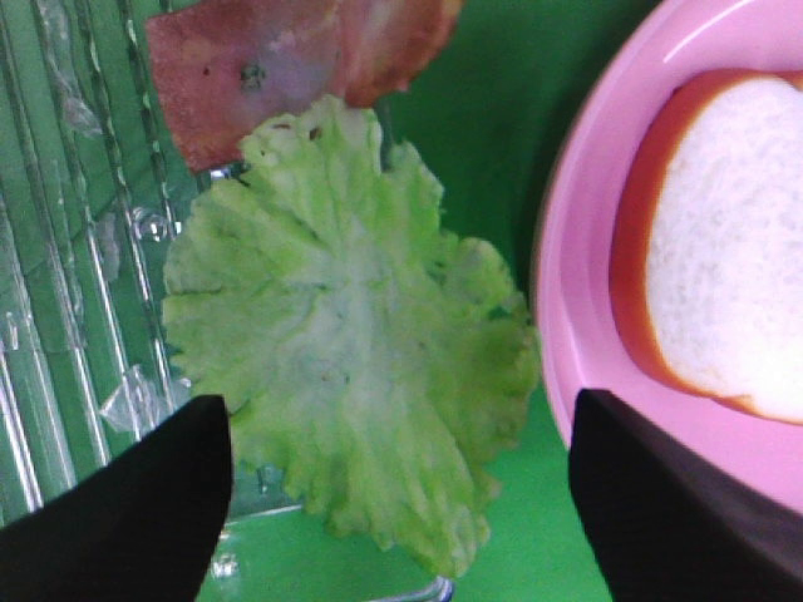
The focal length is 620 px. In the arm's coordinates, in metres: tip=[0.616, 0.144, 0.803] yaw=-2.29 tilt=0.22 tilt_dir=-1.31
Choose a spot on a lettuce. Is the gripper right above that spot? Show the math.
Lettuce: at (340, 378)
Where the gripper would land: (382, 386)
Offset right in the image: about -0.009 m
Offset up in the image: about -0.005 m
Image right, in the arm's axes = (cos(yaw), sin(yaw)) = (cos(-2.29), sin(-2.29)) = (-0.659, -0.752)
Image up, in the arm's axes = (-sin(yaw), cos(yaw)) = (0.752, -0.659)
Move = offset right * image right + offset up * image up = -0.009 * (-0.659, -0.752) + (-0.005) * (0.752, -0.659) = (0.002, 0.010) m
Goal = tip + move = (0.616, 0.144) + (0.002, 0.010) = (0.618, 0.154) m
Distance to move = sqrt(0.002^2 + 0.010^2) = 0.010 m
Lined up (within 0.02 m)? 0.010 < 0.02, so yes
